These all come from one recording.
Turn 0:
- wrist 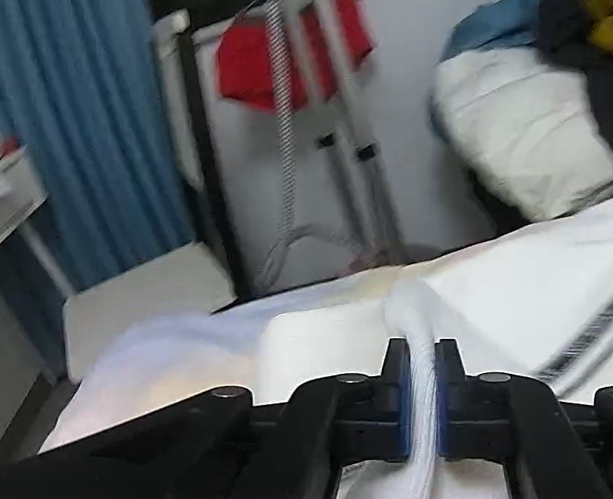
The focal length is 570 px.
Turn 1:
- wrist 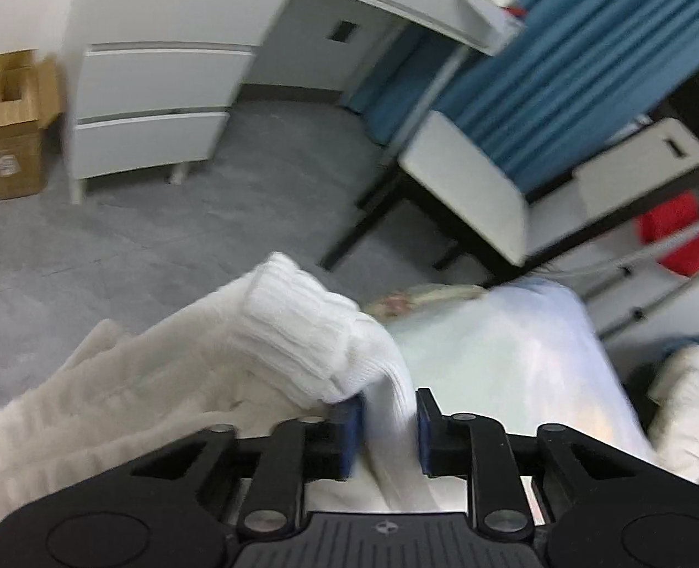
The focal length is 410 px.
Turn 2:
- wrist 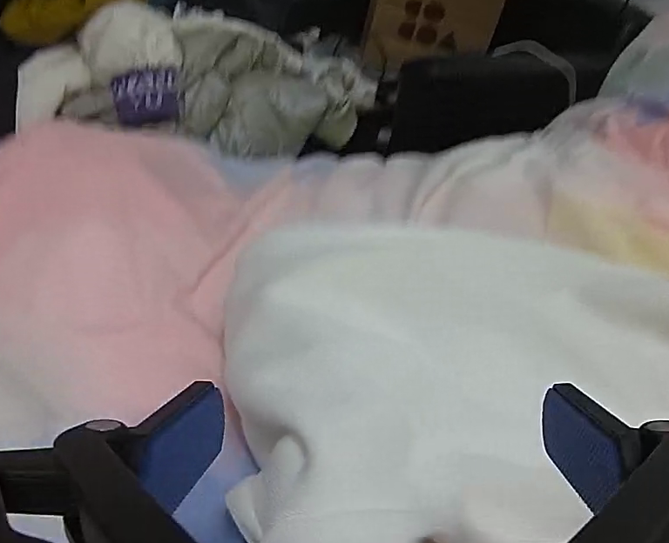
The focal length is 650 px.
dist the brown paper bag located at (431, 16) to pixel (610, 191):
0.98 metres.
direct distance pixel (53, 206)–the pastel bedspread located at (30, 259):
0.05 metres.
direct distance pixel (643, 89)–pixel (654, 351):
0.61 metres.
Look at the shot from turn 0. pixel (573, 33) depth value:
1.02 metres.
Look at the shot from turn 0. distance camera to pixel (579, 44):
1.02 metres.
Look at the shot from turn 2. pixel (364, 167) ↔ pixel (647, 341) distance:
0.36 metres.
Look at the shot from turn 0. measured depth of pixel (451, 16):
1.35 metres.
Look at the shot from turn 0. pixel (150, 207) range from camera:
1.67 metres.
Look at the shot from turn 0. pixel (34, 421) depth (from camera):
1.79 metres.
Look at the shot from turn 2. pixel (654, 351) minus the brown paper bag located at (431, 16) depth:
-1.14 metres.
